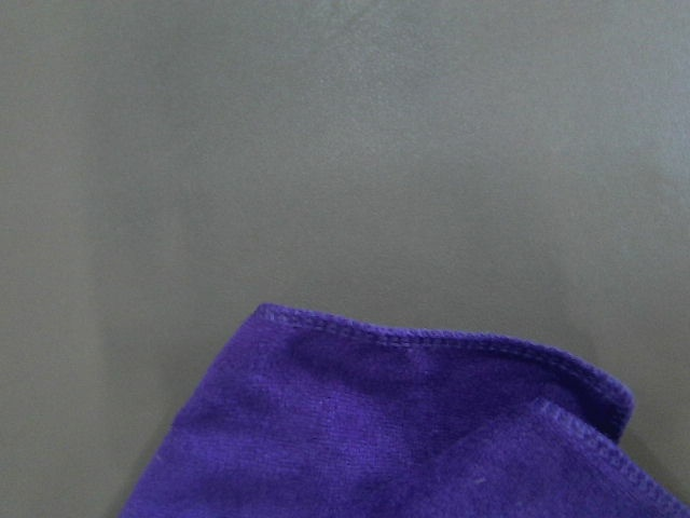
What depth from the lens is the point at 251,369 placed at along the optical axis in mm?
159

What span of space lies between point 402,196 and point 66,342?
5.05 inches

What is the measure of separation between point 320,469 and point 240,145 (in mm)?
112

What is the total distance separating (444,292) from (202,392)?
87mm

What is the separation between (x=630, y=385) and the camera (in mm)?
170

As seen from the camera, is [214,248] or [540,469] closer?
[540,469]

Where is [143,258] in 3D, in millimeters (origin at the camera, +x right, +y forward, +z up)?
(-71, 175, 0)

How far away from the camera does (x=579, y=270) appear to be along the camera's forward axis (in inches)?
6.77

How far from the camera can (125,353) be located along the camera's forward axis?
0.17 meters

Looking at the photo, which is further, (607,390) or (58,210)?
(58,210)

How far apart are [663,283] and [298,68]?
0.15 meters

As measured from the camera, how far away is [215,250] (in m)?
0.17

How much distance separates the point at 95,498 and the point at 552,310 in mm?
171

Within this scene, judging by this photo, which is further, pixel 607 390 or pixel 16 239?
pixel 16 239

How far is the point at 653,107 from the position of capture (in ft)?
0.57

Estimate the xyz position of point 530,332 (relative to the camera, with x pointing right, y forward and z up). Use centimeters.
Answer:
(6.3, 17.1, -2.6)

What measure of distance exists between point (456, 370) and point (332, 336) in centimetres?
4.3

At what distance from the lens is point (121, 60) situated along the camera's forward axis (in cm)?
17.7

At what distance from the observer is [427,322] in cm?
17.2

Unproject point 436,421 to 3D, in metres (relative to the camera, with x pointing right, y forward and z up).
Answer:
(0.030, 0.165, -0.054)

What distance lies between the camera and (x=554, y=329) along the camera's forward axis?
17.1 cm
